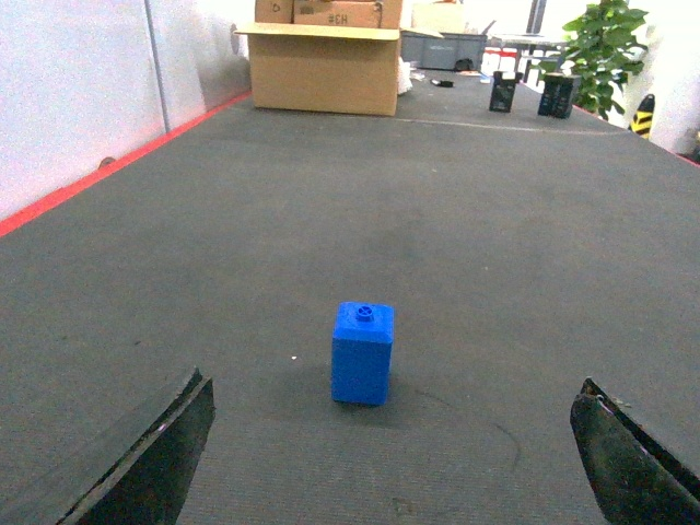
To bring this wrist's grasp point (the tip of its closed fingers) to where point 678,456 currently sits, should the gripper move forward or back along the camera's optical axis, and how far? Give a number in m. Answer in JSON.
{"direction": "back", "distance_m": 0.022}

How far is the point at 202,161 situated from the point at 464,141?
2.123ft

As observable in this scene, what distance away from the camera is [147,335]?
1.393 ft

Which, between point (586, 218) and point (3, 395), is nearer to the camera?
point (3, 395)

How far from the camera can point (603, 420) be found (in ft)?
0.29

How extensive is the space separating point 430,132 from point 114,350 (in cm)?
101.8

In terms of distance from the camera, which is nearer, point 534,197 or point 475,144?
point 534,197

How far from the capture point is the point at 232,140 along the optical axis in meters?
1.06

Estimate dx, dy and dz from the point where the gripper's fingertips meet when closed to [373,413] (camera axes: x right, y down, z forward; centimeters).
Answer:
(0.2, 9.0, 24.9)

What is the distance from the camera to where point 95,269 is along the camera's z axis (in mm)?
526

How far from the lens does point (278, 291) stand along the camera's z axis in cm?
49.7

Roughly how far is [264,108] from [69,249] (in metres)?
0.97

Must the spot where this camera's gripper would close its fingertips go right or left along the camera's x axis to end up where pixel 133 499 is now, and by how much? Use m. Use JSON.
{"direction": "left", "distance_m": 0.044}

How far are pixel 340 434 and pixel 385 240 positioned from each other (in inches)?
13.40

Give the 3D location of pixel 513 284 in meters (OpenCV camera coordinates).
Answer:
(0.186, 0.015, 0.531)

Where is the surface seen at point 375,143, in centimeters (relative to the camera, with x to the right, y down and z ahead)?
(4.0, -31.7, 108.0)

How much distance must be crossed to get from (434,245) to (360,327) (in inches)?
12.34

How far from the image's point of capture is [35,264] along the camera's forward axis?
0.53m

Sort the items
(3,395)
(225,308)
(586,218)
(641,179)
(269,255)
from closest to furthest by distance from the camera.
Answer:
(3,395)
(225,308)
(269,255)
(586,218)
(641,179)

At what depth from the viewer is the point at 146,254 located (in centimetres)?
56.3

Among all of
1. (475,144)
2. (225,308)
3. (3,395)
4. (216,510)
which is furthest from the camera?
(475,144)

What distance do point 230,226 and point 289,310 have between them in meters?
0.23

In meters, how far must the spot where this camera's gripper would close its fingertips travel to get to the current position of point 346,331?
0.23

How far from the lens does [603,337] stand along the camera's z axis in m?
0.45

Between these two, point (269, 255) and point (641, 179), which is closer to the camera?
point (269, 255)

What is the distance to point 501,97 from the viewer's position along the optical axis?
151.5 centimetres

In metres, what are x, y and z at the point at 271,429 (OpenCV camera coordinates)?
(-0.067, 0.119, 0.333)
